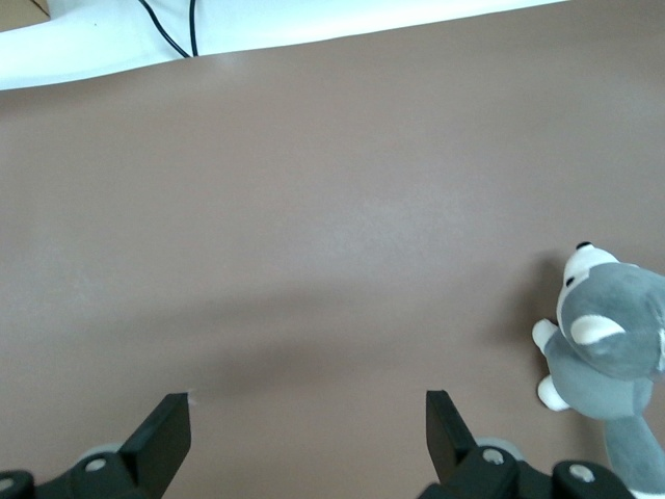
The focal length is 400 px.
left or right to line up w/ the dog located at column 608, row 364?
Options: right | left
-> right
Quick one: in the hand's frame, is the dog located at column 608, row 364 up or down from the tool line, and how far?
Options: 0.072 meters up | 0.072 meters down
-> 0.072 meters down
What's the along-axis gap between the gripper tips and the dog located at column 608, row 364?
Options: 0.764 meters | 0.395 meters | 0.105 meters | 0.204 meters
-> 0.204 meters
